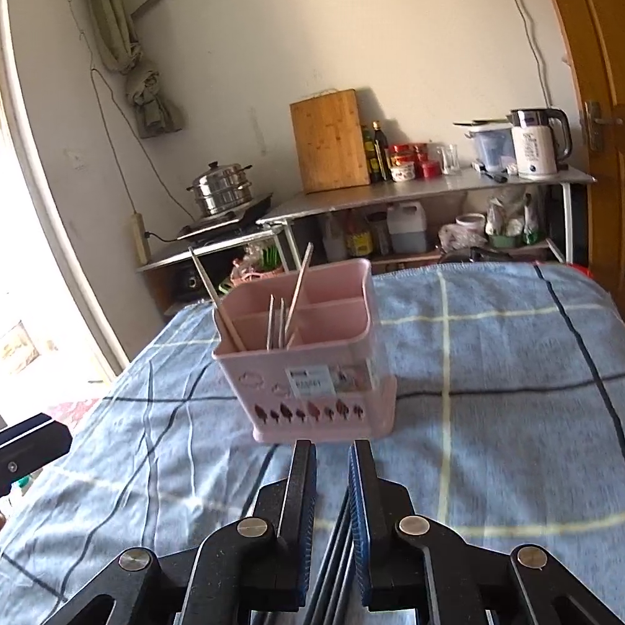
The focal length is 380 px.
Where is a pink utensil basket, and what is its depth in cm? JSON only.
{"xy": [329, 386], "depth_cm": 33.2}
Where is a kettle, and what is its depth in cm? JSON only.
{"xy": [539, 154], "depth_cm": 94.7}
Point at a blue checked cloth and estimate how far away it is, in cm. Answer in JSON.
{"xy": [536, 428], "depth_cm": 29.7}
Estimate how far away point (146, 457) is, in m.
0.407
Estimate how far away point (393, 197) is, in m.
1.161
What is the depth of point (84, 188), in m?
1.241
